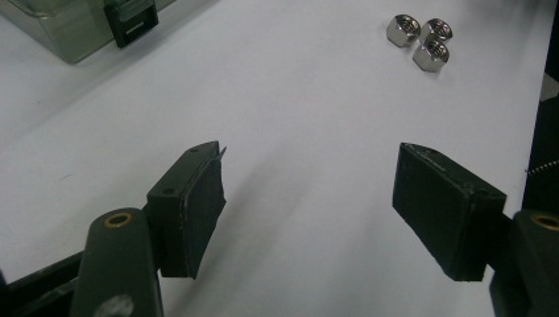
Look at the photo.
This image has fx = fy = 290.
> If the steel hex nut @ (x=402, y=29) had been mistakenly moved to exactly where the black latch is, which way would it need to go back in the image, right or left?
right
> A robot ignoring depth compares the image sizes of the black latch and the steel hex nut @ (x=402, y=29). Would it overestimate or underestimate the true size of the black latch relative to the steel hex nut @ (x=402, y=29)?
overestimate
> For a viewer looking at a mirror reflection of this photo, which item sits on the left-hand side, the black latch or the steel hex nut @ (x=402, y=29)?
the steel hex nut
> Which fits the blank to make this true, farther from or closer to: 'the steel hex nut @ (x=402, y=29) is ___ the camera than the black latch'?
farther from
